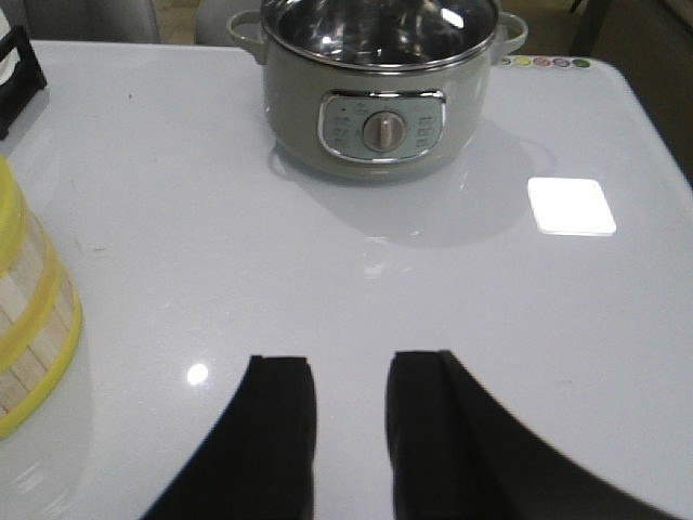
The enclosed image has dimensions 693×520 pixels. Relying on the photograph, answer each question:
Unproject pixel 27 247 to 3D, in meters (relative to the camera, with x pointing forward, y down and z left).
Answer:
(0.365, 0.000, 0.214)

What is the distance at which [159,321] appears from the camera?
1.480ft

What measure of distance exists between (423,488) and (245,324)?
15.15 inches

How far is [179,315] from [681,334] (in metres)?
0.428

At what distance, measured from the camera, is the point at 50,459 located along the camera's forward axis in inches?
14.60

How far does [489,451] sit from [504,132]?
623 millimetres

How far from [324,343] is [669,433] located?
0.267m

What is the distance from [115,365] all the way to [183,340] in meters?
0.054

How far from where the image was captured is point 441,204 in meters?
0.560

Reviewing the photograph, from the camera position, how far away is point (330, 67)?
0.471 m

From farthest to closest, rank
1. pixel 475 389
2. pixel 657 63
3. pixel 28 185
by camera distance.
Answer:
pixel 657 63, pixel 28 185, pixel 475 389

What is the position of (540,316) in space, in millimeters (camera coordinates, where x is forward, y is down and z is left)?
(466, 60, -172)

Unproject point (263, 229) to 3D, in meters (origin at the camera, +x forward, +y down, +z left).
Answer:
(0.528, -0.018, 0.079)

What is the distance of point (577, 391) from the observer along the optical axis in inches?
16.46

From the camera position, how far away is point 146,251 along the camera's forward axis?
0.504 meters

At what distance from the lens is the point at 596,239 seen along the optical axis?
53.2cm

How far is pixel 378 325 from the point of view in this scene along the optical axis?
0.453 metres

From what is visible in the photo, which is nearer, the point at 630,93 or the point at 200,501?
the point at 200,501

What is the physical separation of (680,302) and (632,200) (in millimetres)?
135

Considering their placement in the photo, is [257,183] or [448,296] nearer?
[448,296]

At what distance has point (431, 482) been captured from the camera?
7.9 cm

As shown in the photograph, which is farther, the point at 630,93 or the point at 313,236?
the point at 630,93

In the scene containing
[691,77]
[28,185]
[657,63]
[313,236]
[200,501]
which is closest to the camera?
[200,501]
